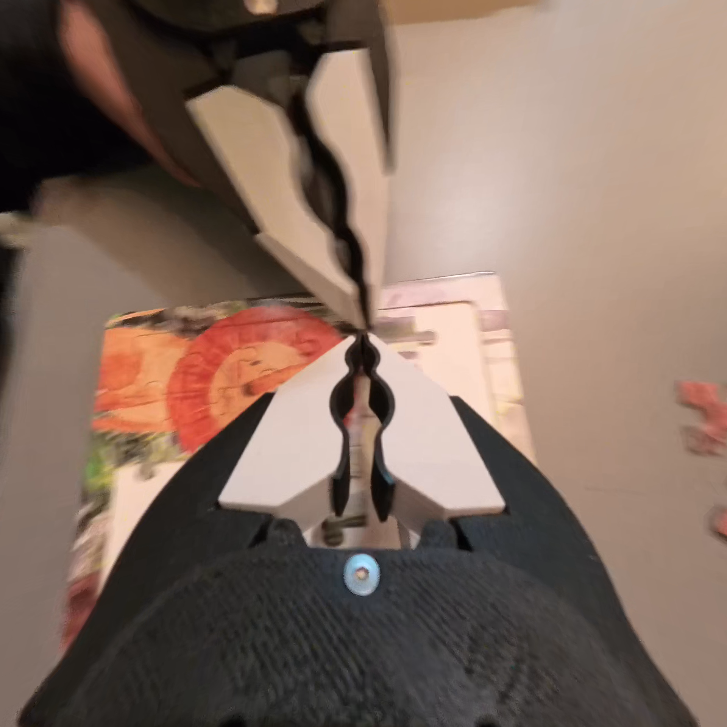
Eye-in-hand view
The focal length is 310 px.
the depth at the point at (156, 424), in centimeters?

15.6 centimeters.

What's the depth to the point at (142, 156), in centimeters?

20.1 centimeters.

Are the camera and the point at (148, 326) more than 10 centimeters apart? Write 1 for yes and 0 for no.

1

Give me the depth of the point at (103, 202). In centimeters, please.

19.5 centimeters.

